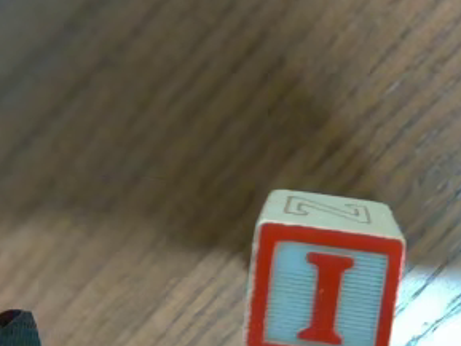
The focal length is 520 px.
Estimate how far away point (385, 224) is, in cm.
11.0
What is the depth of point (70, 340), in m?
0.145
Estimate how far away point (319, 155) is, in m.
0.131
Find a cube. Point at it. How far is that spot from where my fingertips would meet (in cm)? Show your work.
Where the fingertips would meet: pixel (267, 340), depth ~ 9.5 cm
Cube: pixel (329, 244), depth ~ 10.2 cm
Ahead = object depth - fingertip depth = 10.2 - 9.5 = 0.7 cm
Right of the fingertips ~ 1.2 cm
Down from the fingertips ~ -1.6 cm
Distance = sqrt(ahead**2 + right**2 + down**2) = sqrt(0.7**2 + 1.2**2 + (-1.6)**2) = 2.1 cm
